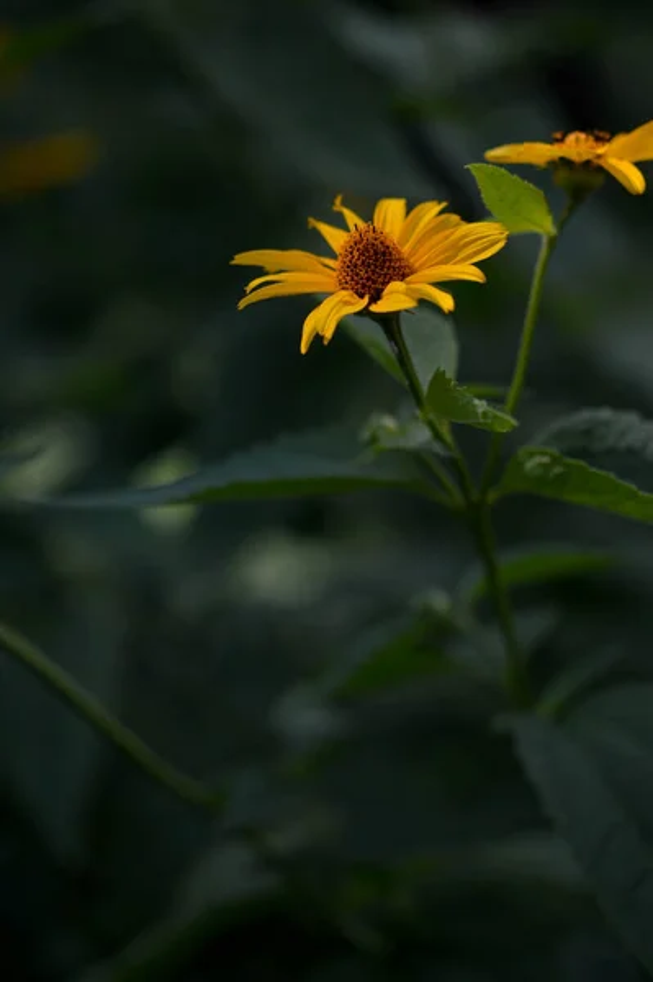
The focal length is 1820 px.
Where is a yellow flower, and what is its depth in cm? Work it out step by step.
Pixel: (375, 264)
Edge pixels: (241, 300), (506, 234)
Apparent span = √((506 − 241)² + (300 − 234)²) = 273 px
True span ≈ 6.2 cm
Depth = focal length × true span ÷ apparent span = 1820 × 6.2 ÷ 273 = 41.3 cm
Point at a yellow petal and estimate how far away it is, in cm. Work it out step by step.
Pixel: (283, 261)
Edge pixels: (234, 257), (334, 264)
Apparent span = √((334 − 234)² + (264 − 257)²) = 100 px
True span ≈ 2.3 cm
Depth = focal length × true span ÷ apparent span = 1820 × 2.3 ÷ 100 = 41.9 cm
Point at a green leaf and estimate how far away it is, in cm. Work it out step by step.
Pixel: (270, 473)
Edge pixels: (31, 503), (408, 457)
Apparent span = √((408 − 31)² + (503 − 457)²) = 380 px
True span ≈ 9.4 cm
Depth = focal length × true span ÷ apparent span = 1820 × 9.4 ÷ 380 = 45.0 cm
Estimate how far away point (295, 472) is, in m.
0.45
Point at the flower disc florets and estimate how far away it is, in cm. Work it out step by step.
Pixel: (370, 262)
Edge pixels: (336, 270), (405, 256)
Apparent span = √((405 − 336)² + (270 − 256)²) = 70 px
True span ≈ 1.6 cm
Depth = focal length × true span ÷ apparent span = 1820 × 1.6 ÷ 70 = 41.6 cm
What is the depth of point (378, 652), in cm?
51.4
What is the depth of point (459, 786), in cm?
55.8
